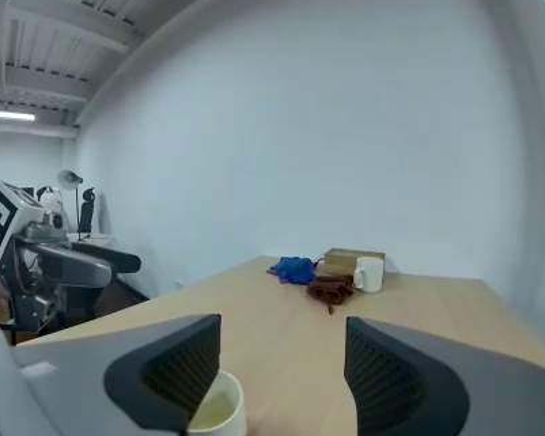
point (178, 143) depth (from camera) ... 1.388 metres.
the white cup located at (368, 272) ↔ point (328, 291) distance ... 0.160 metres.
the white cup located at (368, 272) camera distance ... 0.601 metres.
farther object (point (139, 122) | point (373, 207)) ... Point (139, 122).
